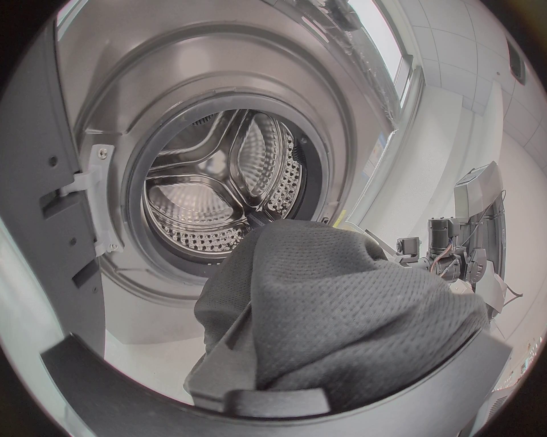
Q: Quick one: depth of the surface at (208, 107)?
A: Maybe 11.2 centimetres.
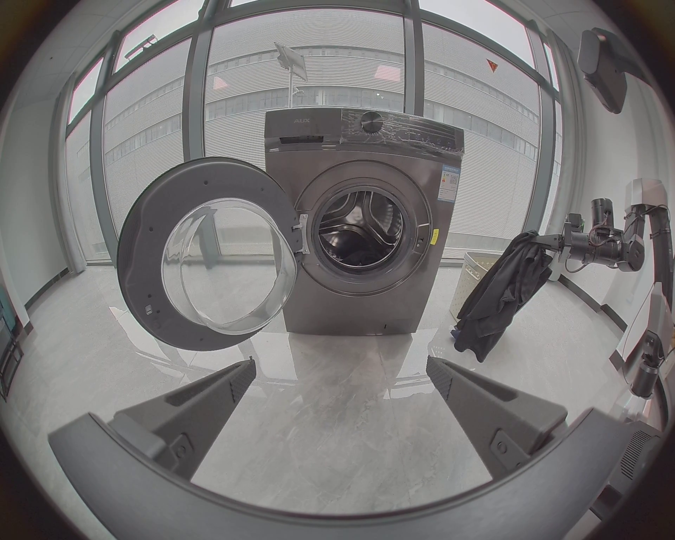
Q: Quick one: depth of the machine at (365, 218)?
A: Maybe 81.9 centimetres.
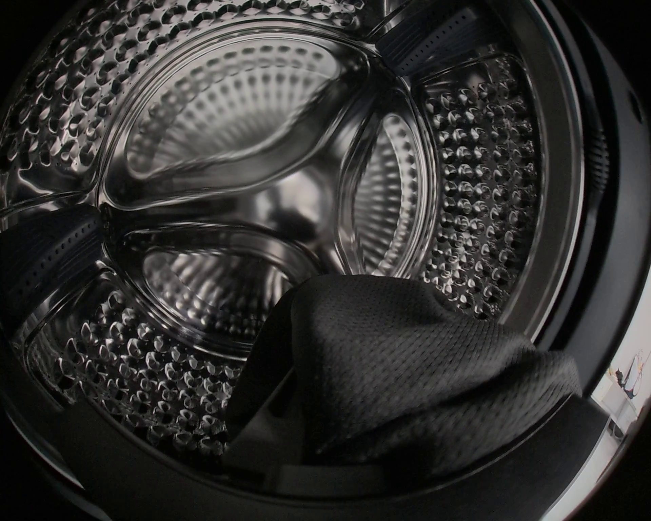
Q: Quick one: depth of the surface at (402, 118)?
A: Maybe 21.9 centimetres.
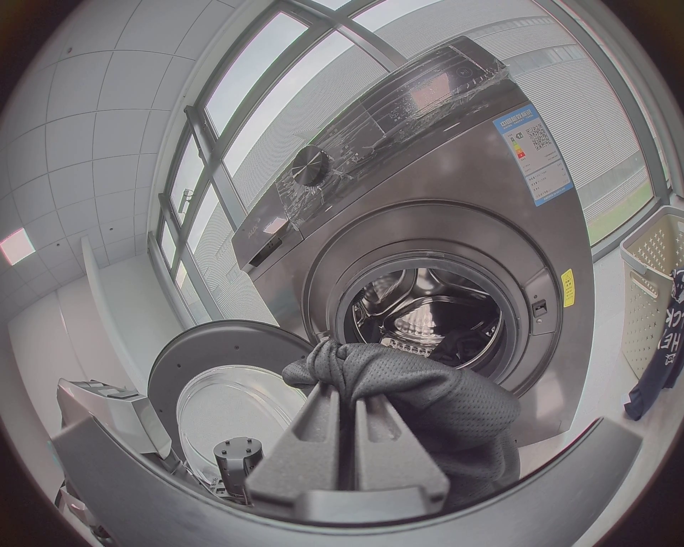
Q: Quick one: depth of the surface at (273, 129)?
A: Maybe 108.9 centimetres.
